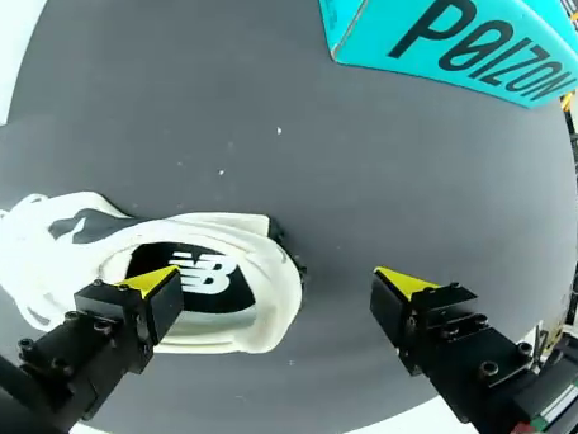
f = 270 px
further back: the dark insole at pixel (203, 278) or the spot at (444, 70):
spot at (444, 70)
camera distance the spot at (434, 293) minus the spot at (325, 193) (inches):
-6.0
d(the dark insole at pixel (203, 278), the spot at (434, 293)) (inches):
6.1
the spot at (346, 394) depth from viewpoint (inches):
9.5
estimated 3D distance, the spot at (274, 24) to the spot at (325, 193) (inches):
7.0
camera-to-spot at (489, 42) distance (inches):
6.2
